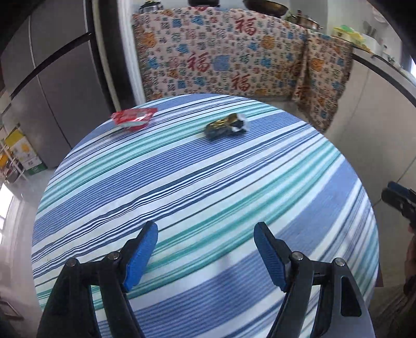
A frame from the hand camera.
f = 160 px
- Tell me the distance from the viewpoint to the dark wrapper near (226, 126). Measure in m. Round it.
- 0.26 m.
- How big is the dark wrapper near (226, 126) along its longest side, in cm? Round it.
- 8 cm.
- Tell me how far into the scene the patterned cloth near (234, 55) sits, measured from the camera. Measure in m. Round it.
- 0.63 m.
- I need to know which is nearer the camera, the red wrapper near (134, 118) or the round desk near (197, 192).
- The round desk.
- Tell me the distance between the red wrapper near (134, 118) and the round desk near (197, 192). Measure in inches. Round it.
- 7 in.
